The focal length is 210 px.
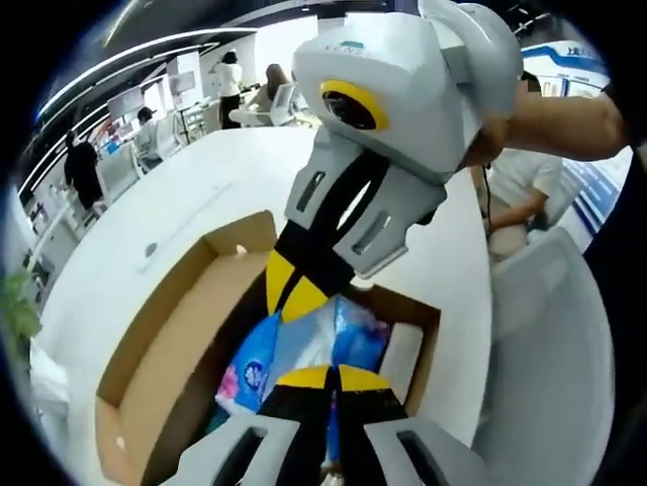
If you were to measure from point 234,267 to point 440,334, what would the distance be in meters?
0.258

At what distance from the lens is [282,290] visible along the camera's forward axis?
0.436 ft

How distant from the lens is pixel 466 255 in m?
0.318

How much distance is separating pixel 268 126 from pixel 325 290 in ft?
7.989

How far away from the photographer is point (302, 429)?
0.053 meters

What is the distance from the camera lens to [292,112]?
1.989 m

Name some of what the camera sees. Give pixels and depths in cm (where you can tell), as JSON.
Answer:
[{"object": "grey mesh chair", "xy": [546, 354]}, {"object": "soft blue-and-white plastic pack", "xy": [259, 360], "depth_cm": 12.4}, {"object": "white table", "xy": [172, 203], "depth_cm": 41.3}, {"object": "brown cardboard shoe box", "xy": [152, 349]}, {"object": "white paper insert", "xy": [400, 354], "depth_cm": 15.9}]

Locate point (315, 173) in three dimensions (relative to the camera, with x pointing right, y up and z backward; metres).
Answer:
(-0.011, 0.053, -0.117)

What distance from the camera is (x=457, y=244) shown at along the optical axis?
33.3 centimetres

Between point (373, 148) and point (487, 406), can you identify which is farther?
point (487, 406)

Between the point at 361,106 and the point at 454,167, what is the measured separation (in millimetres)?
44

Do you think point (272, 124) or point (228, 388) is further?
point (272, 124)

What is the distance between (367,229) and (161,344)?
0.867 ft

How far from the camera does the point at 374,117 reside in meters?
0.064

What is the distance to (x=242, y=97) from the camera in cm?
242.9

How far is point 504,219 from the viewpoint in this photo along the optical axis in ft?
2.356

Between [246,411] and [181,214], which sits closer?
[246,411]

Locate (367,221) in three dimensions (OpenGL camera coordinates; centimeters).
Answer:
(1.7, 2.3, -10.9)
